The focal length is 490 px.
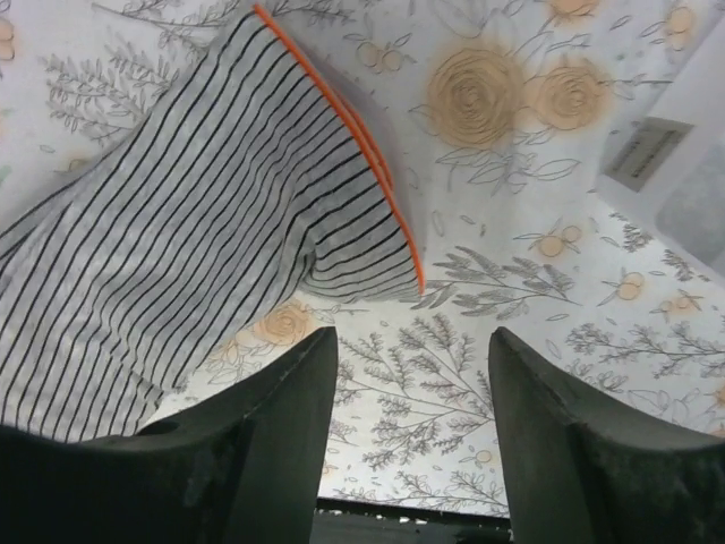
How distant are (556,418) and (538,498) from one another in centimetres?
2.1

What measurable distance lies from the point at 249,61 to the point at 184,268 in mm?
101

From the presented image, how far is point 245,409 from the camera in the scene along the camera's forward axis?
8.8 centimetres

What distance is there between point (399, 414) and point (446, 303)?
0.072 metres

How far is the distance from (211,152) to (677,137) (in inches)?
7.51

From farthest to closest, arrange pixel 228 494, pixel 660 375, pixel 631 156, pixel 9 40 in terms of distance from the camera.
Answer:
pixel 660 375
pixel 9 40
pixel 631 156
pixel 228 494

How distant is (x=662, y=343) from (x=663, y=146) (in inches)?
4.58

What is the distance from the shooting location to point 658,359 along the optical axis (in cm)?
24.3

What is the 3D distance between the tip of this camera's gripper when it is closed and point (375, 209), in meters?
0.085

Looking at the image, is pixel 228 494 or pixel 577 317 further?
pixel 577 317

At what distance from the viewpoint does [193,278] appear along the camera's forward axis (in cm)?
24.9

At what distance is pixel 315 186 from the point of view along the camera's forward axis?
0.734 ft

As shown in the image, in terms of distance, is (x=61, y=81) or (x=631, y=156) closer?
(x=631, y=156)

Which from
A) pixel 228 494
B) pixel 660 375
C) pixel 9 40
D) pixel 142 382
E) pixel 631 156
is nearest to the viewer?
pixel 228 494

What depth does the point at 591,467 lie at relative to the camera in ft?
0.197

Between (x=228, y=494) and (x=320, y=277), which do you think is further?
(x=320, y=277)

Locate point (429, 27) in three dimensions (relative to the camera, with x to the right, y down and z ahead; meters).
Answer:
(0.028, -0.100, 0.199)

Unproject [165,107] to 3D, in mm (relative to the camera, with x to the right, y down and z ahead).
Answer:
(-84, -71, 220)

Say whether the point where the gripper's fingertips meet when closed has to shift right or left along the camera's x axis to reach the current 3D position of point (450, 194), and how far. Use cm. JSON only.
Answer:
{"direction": "right", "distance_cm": 2.6}

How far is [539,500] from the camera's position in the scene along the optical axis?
8.7cm

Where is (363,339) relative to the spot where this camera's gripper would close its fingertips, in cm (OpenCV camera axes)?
(-1.4, 1.5, 10.6)

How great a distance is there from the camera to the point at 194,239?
9.49 inches

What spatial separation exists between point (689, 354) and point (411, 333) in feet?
0.485

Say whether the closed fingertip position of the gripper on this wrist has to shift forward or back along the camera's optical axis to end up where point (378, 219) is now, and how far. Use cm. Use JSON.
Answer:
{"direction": "forward", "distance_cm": 7.2}

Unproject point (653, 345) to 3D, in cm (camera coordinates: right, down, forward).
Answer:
(15.2, 3.8, 24.0)

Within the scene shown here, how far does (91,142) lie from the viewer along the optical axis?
9.04 inches

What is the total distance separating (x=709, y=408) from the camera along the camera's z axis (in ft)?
0.824
